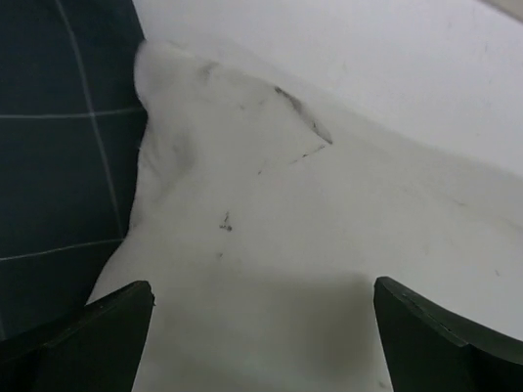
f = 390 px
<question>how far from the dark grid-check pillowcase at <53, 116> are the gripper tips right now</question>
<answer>Approx. 0.212 m.</answer>
